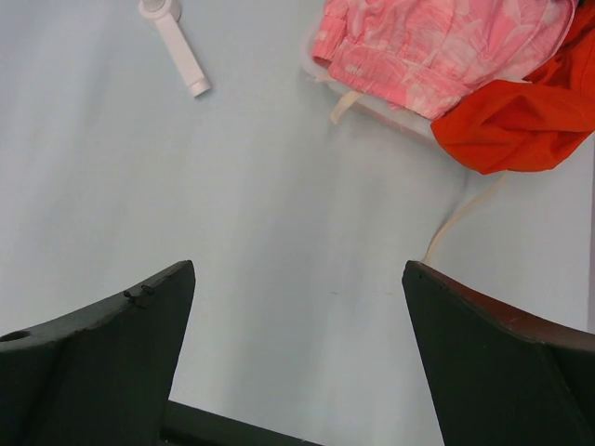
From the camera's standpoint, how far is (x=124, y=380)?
0.300 ft

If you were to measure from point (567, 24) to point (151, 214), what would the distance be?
0.502m

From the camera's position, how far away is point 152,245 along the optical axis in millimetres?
482

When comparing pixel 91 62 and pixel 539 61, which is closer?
pixel 539 61

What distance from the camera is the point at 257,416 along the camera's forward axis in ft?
1.344

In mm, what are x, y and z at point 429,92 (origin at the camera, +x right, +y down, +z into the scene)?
(118, -123, 335)

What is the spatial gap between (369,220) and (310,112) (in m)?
0.170

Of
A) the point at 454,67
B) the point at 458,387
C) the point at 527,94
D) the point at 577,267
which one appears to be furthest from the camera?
the point at 577,267

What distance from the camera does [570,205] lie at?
408 millimetres

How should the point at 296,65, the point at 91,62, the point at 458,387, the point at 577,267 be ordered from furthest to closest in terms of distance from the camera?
the point at 91,62 → the point at 296,65 → the point at 577,267 → the point at 458,387

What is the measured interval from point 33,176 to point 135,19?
29.4cm

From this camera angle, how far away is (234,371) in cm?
42.6

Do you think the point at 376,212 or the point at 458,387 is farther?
the point at 376,212

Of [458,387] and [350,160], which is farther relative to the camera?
[350,160]

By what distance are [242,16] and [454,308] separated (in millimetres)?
580

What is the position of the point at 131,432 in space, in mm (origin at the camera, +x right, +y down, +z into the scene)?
(-45, 55, 95)

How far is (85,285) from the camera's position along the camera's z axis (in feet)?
1.586

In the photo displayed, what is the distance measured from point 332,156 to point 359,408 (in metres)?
0.300

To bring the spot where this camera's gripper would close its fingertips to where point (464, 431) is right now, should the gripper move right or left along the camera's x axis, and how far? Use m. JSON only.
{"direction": "right", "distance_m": 0.045}

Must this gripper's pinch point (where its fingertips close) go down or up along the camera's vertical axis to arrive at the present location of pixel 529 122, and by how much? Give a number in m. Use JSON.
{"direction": "up", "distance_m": 0.099}

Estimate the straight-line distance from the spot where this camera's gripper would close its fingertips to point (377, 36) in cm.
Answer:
27.0

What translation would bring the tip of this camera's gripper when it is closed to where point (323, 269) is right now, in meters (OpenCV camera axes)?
(0.028, 0.037, 0.288)

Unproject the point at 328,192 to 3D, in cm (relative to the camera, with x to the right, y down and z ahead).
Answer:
(3.4, -4.1, 46.0)

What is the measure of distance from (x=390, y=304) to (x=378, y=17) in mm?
294

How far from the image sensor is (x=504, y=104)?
0.935 ft

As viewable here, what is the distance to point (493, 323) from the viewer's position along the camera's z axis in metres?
0.083

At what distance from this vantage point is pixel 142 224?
492mm
